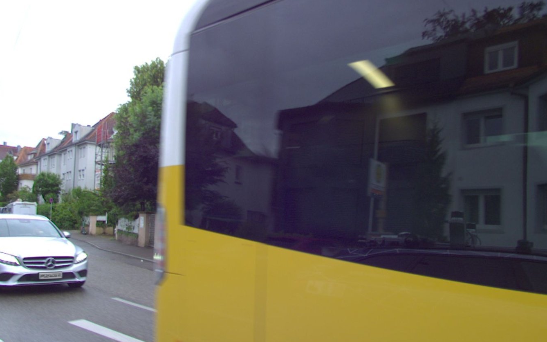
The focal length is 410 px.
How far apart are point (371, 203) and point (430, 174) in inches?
15.5

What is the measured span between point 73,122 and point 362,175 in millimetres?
70011

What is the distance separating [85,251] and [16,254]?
133cm

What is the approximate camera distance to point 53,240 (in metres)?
7.31

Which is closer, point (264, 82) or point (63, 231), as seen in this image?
point (264, 82)

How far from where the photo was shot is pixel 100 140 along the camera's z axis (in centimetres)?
4241

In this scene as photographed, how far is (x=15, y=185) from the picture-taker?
71.8 meters

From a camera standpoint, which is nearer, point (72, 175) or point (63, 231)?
point (63, 231)

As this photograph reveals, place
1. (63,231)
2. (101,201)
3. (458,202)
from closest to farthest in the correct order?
(458,202)
(63,231)
(101,201)

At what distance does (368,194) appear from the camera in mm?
2366

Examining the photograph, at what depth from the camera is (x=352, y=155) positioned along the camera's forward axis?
2.43m

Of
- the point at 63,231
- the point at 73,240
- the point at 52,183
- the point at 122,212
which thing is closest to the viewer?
the point at 73,240

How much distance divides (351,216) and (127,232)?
22615mm

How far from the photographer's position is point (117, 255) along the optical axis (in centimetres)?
1449

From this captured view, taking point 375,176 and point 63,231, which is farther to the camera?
point 63,231

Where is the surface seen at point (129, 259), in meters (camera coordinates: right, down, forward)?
(-5.02, 3.00, 13.67)

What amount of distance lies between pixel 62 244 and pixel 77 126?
5051 cm

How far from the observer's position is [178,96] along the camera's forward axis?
3137 mm

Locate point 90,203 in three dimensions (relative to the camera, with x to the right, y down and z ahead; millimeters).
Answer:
(-15080, 2604, 32055)

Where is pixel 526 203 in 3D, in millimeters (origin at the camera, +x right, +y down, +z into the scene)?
(1132, 148, 2001)

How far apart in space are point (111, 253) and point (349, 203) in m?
14.9

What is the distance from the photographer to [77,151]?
50740mm

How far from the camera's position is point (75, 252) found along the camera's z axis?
7.42m
